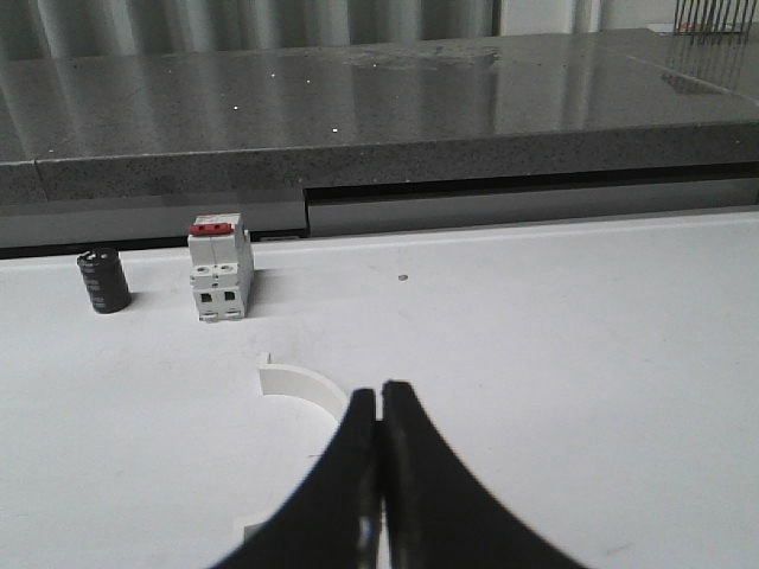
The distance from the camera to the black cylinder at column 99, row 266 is 0.46 m.
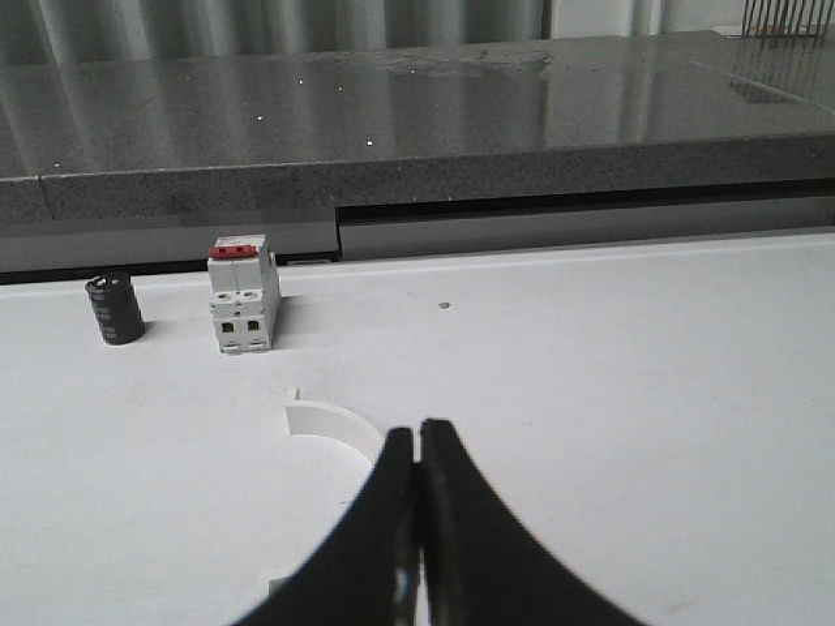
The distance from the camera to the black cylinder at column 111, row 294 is 0.46 m.
